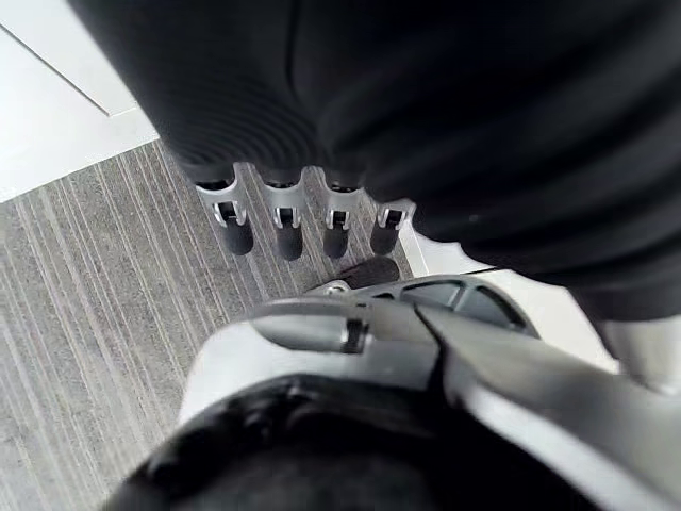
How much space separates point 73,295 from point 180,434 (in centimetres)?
59.5

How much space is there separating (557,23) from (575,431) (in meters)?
0.070

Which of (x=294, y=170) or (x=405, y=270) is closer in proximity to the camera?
(x=294, y=170)

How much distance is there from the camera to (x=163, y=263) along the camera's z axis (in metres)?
0.534

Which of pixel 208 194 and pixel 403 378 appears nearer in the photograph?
pixel 403 378

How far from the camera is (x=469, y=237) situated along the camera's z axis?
0.268 ft

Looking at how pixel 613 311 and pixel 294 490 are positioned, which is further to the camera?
pixel 613 311

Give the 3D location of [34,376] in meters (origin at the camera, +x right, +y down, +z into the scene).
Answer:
(-0.527, 0.183, 0.529)

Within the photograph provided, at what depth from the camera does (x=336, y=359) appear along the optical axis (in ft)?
0.270

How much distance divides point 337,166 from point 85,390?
2.176ft

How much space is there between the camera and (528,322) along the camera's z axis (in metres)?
0.135

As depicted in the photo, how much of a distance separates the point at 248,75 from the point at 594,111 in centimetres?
6.0

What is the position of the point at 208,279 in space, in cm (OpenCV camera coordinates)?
(-23.8, 2.3, 53.4)

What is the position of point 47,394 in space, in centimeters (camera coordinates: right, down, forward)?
(-50.5, 21.3, 52.9)

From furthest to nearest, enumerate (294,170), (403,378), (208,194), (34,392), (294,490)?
(34,392), (208,194), (294,170), (403,378), (294,490)

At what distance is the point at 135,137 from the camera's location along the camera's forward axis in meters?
0.550

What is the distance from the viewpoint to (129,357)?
0.532 meters

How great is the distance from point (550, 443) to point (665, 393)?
0.063 m

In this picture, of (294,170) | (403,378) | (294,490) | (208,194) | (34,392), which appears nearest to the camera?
(294,490)

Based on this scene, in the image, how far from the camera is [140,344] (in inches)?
20.96

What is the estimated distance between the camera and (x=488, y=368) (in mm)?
77

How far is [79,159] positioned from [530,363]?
731 millimetres

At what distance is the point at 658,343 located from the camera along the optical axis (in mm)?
89
